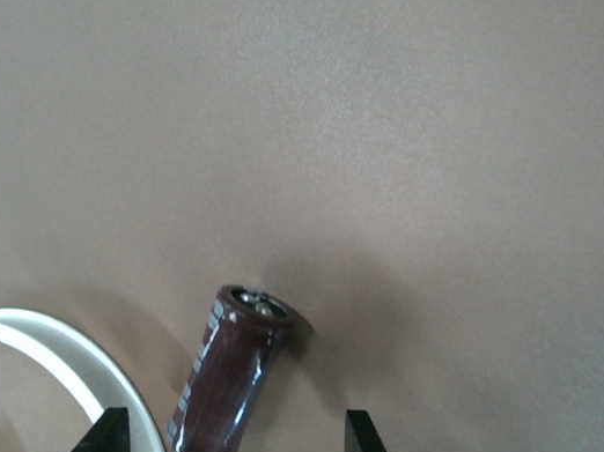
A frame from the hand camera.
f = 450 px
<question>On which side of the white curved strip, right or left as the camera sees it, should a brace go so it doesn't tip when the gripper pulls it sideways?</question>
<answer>right</answer>
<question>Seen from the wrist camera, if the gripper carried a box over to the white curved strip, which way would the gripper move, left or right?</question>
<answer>left</answer>
